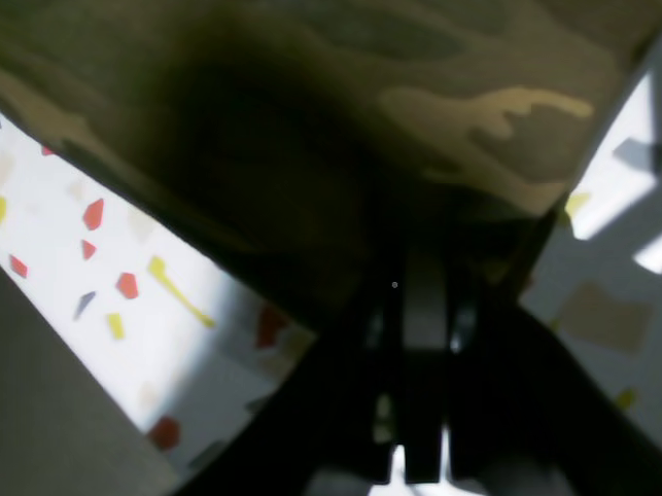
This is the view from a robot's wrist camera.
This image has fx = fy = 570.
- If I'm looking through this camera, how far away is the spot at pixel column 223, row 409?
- 16.9 cm
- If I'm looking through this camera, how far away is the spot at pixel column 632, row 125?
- 10.8 cm
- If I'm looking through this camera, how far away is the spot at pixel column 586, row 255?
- 11.5 cm
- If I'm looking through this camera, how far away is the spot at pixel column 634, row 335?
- 11.2 cm
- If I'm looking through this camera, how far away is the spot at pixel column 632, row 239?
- 11.2 cm
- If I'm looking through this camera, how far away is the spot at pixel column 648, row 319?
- 11.0 cm
